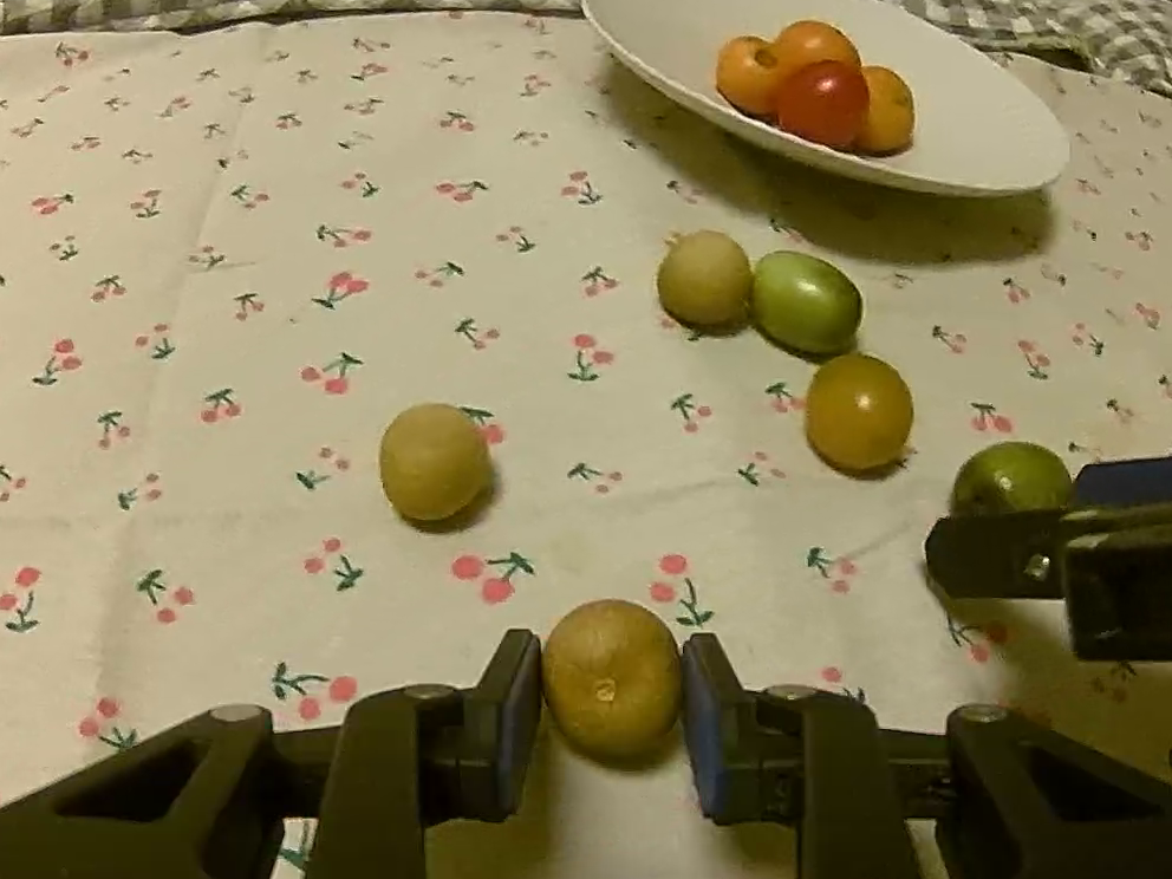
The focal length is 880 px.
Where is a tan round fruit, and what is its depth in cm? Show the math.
Pixel: (609, 683)
Endpoints: (611, 599), (611, 764)
Span in pixels = 764 − 599 = 165 px
Physical span ≈ 2.9 cm
Depth = focal length × physical span ÷ span in pixels = 880 × 2.9 ÷ 165 = 15.5 cm
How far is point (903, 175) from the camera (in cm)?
25.7
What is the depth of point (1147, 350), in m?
0.28
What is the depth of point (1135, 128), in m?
0.44
